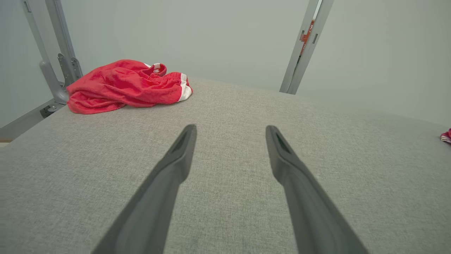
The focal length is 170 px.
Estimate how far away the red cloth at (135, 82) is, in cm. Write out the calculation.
True size ≈ 22.5 cm
Edge pixels: (68, 91), (186, 77)
Size in pixels = √((186 − 68)² + (91 − 77)²) = 119 px
Depth = focal length × true size ÷ size in pixels = 170 × 22.5 ÷ 119 = 32.1 cm
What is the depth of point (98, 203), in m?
0.170
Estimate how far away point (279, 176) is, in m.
0.083
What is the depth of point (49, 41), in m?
0.717
